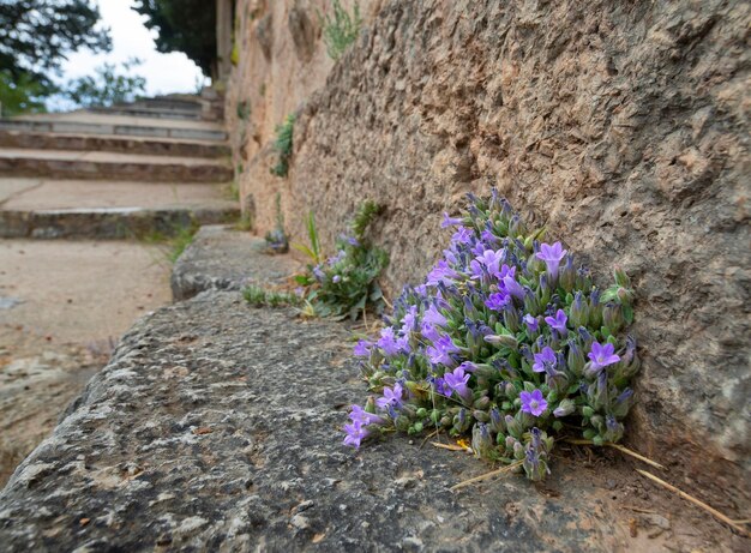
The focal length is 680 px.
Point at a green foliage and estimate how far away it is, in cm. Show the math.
Pixel: (346, 270)
Endpoints: (332, 316), (368, 200)
Apparent size = sqrt((368 - 332)^2 + (316 - 200)^2) = 121 px
Actual size ≈ 18.0 cm
Depth = focal length * actual size / apparent size = 680 * 18.0 / 121 = 101.2 cm
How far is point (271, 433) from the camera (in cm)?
64.9
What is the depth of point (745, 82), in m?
0.53
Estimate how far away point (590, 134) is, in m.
0.62
